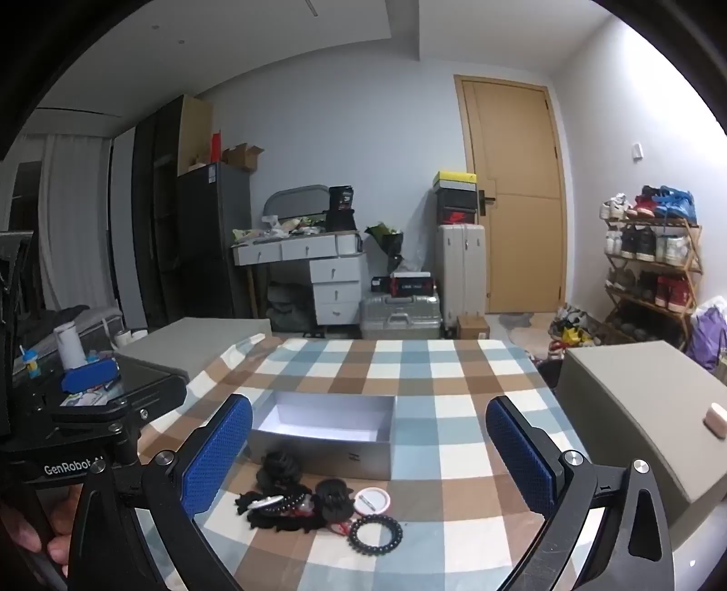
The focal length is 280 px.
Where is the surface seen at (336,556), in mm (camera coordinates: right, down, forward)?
(-33, 228, 191)

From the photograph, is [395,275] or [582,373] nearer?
[582,373]

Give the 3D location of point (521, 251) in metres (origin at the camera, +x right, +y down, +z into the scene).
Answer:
(1.266, -0.543, 2.066)

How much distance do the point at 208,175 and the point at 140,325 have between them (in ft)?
5.874

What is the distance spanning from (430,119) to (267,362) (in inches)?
87.41

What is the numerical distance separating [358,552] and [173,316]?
8.908 ft

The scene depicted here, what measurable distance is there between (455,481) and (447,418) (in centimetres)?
12.8

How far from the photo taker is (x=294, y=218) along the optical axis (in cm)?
212.1

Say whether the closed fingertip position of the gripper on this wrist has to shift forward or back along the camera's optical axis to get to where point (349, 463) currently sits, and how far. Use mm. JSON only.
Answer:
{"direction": "forward", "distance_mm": 158}

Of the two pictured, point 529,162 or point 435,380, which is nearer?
point 435,380

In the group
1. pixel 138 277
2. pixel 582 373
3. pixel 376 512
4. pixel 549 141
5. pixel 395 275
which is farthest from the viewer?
pixel 138 277

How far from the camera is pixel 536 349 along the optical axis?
1508 mm

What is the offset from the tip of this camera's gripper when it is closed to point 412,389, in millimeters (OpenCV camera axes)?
(74, 96, 359)

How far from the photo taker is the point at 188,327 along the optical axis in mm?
775

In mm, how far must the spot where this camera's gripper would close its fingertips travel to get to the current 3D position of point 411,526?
205

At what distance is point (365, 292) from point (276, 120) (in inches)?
71.64

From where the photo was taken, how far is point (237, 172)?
1.943 m

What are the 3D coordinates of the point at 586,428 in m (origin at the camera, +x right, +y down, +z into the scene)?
(0.358, 0.186, 0.334)

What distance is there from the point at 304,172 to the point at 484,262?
1603mm

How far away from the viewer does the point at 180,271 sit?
204.8 cm

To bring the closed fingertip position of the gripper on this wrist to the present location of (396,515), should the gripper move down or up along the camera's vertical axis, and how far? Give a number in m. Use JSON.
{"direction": "down", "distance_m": 0.173}

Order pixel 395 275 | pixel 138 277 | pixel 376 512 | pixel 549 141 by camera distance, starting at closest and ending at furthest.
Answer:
pixel 376 512
pixel 395 275
pixel 549 141
pixel 138 277

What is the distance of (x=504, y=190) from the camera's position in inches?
76.52

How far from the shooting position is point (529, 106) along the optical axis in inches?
64.84

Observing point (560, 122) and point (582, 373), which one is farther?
point (560, 122)

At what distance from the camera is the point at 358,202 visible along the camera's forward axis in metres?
2.123

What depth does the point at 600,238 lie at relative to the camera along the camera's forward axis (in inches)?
60.63
